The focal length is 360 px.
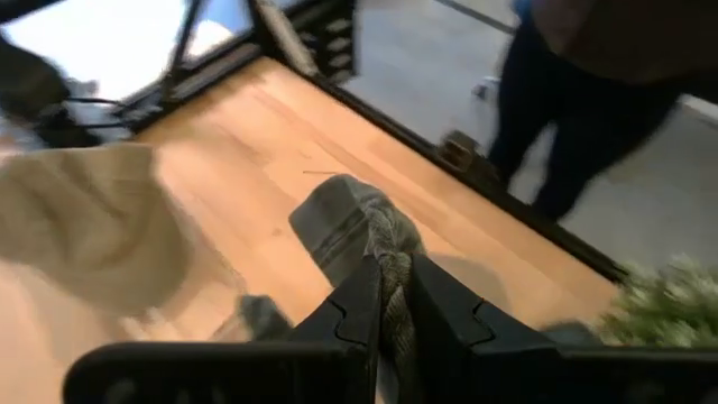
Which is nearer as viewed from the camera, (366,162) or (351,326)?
(351,326)

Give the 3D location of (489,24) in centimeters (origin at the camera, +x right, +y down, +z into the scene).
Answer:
(79.8, -113.8, 226.0)

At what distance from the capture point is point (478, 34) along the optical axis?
2.204m

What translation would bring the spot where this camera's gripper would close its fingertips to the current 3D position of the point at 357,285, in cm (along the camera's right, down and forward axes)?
(-1.1, -0.2, -3.0)

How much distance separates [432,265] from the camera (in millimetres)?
94

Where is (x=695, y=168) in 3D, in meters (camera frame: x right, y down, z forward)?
(1.529, -0.169, 1.652)

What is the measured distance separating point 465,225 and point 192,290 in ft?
1.238

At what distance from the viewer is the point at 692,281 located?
28.6 centimetres

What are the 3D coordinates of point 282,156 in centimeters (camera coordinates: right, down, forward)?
(-12.8, -7.8, 58.0)

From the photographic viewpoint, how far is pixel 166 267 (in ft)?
1.453

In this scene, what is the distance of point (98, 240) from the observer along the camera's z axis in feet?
1.240

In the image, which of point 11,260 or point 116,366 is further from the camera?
point 11,260

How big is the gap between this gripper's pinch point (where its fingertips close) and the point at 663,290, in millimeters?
307

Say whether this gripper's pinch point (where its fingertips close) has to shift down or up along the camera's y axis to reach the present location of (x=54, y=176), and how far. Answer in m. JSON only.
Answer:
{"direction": "up", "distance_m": 0.047}

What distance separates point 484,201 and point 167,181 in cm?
48.2

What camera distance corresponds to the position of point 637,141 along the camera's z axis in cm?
90.4

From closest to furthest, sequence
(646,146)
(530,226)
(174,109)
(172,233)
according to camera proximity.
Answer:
1. (172,233)
2. (530,226)
3. (174,109)
4. (646,146)

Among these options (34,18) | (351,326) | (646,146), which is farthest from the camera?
(646,146)

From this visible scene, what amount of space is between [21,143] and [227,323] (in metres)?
0.480

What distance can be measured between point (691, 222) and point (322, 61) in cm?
166.4

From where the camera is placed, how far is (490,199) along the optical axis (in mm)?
537

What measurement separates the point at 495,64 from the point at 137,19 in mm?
1809

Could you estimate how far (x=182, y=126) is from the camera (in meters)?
0.619

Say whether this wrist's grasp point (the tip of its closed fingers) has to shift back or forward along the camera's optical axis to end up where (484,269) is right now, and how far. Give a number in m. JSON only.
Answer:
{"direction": "forward", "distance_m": 0.330}

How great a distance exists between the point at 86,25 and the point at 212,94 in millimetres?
402

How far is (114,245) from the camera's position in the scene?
15.28 inches

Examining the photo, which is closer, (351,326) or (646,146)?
(351,326)
